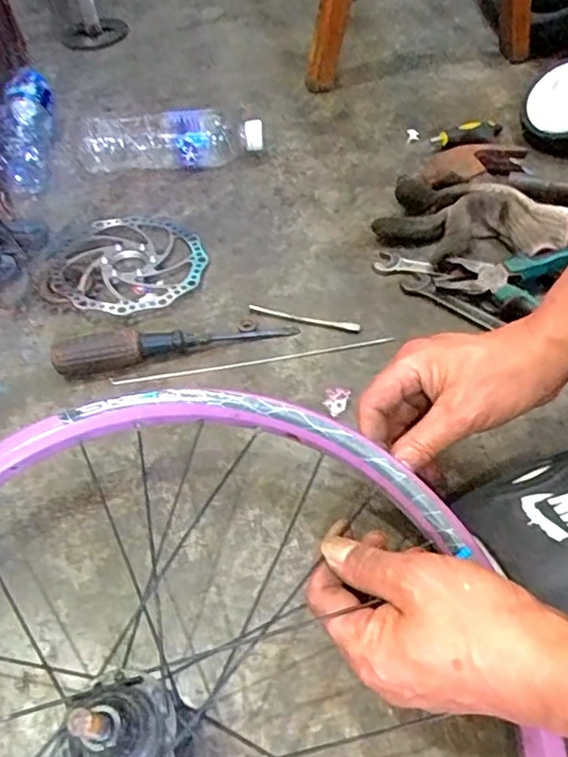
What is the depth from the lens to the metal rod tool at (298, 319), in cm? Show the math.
Edges: (248, 309), (362, 329)
Physical size across the view ≈ 10.7 cm
Apparent size = √((362 − 248)² + (329 − 309)²) = 116 px
Focal length ≈ 590 px
Depth = focal length × physical size / apparent size = 590 × 10.7 / 116 = 54.4 cm
